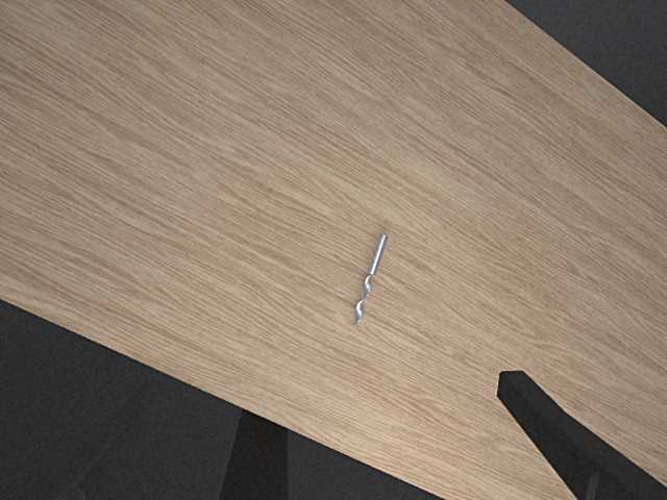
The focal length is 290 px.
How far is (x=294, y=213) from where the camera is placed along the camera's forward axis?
1.099ft

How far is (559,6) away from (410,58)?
60.19 inches

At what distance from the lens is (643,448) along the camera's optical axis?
41.8cm

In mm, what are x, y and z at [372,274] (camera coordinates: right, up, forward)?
(45, -28, 338)

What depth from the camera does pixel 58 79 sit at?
0.296 m

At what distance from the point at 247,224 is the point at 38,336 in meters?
1.142

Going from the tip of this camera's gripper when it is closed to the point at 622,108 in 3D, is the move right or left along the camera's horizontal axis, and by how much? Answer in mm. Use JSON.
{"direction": "right", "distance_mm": 397}

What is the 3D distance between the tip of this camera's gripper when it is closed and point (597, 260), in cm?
47.6

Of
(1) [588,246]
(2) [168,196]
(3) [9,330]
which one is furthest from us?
(3) [9,330]

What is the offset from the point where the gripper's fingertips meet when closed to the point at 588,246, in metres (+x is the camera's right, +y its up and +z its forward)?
(0.344, 0.048, 0.308)

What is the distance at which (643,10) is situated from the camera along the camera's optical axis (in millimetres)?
1355

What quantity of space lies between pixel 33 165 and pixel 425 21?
0.457m

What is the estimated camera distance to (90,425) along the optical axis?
1.005m

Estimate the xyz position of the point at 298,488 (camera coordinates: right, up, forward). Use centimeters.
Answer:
(-13.3, -90.7, 112.3)

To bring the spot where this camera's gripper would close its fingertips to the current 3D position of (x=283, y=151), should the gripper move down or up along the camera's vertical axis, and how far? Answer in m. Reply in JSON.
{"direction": "up", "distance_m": 0.154}

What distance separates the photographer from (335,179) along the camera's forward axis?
342 millimetres

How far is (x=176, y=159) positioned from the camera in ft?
1.031

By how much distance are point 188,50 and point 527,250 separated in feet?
1.529

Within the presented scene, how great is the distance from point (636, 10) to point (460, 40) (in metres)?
1.780

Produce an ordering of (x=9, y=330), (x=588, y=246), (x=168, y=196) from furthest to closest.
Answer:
(x=9, y=330) > (x=588, y=246) > (x=168, y=196)

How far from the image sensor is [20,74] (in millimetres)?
290

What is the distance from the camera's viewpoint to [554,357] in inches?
15.46

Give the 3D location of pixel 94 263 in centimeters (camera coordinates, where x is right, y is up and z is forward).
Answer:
(-24.5, -1.3, 30.3)

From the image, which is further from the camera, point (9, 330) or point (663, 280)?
point (9, 330)

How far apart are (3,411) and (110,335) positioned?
115.9cm
